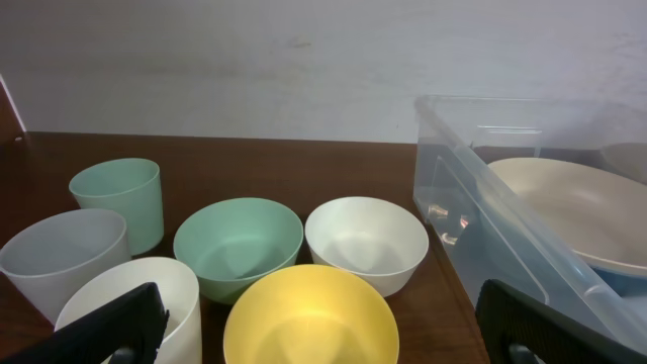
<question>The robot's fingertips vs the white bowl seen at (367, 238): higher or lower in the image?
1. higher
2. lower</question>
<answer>2. lower</answer>
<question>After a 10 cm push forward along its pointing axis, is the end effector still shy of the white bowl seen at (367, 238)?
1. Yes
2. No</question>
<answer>1. Yes</answer>
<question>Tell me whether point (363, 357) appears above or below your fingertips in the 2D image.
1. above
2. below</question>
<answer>2. below</answer>
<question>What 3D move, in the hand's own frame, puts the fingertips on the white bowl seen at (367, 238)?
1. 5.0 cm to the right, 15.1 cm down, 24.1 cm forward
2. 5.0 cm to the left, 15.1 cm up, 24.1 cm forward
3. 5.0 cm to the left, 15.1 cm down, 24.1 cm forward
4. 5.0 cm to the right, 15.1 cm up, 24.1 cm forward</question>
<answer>1. 5.0 cm to the right, 15.1 cm down, 24.1 cm forward</answer>
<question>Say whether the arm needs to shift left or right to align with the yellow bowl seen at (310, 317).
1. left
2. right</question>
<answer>1. left</answer>
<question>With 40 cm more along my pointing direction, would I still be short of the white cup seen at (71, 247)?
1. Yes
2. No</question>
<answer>2. No</answer>
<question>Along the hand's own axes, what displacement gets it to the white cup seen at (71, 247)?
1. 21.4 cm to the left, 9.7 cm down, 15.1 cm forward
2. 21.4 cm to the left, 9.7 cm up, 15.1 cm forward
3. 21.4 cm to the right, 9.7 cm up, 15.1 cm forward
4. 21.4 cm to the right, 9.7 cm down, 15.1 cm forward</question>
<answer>1. 21.4 cm to the left, 9.7 cm down, 15.1 cm forward</answer>
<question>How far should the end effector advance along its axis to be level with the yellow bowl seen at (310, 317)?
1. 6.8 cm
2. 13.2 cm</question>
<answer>2. 13.2 cm</answer>
